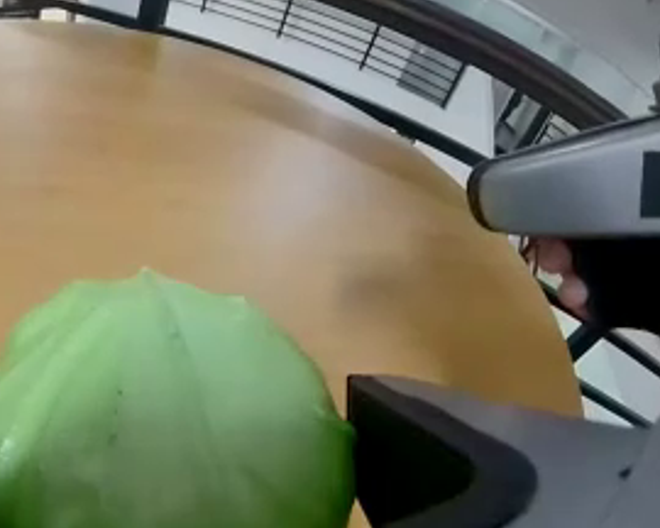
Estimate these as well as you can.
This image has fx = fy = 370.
Euclidean distance the spot at pixel (338, 177) to the round green cabbage at (152, 473) (millimetres) = 383
straight-line distance the spot at pixel (42, 277) to the spot at pixel (299, 23) (millimetres) = 6527
the round green cabbage at (152, 473) depth (from camera) (millimetres) = 59
the spot at pixel (155, 348) vs the spot at pixel (99, 79) closest = spot at pixel (155, 348)
the spot at pixel (262, 211) distance from the spot at pixel (375, 345) (millimetres) = 133
the spot at pixel (338, 177)-to-spot at pixel (299, 23) depth gap (millimetres) = 4997
depth to the spot at pixel (262, 211) (millimetres) = 300
